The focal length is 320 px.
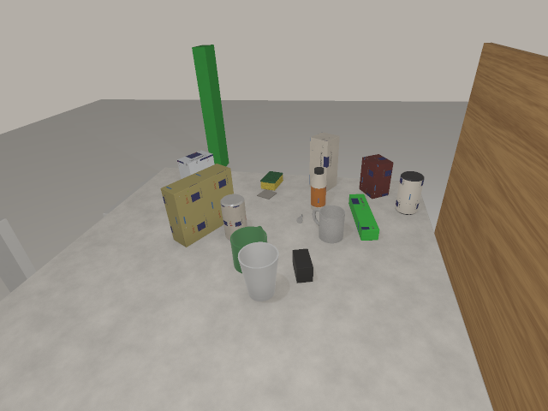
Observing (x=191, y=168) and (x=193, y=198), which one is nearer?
(x=193, y=198)

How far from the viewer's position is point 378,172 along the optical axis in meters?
1.033

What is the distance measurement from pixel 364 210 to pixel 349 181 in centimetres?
26.2

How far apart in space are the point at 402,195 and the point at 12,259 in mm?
1629

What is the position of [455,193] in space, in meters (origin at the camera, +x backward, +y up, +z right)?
(-1.070, 0.042, 0.607)

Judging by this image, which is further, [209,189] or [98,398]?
[209,189]

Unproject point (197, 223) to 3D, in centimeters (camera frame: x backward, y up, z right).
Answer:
(-90.0, -5.0, -21.6)

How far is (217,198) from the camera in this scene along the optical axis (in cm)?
93.0

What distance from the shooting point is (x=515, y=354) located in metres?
0.644

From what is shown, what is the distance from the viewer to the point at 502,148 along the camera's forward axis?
76.6 centimetres

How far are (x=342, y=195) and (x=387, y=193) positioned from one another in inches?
5.99

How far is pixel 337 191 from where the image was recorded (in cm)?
113.7

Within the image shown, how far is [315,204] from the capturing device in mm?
1019

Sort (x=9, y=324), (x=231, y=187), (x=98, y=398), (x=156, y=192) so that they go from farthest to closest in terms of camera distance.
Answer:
1. (x=156, y=192)
2. (x=231, y=187)
3. (x=9, y=324)
4. (x=98, y=398)

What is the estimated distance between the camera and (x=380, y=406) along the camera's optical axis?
0.516 metres

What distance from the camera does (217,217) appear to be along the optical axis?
955 millimetres

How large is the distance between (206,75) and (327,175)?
1.861 metres
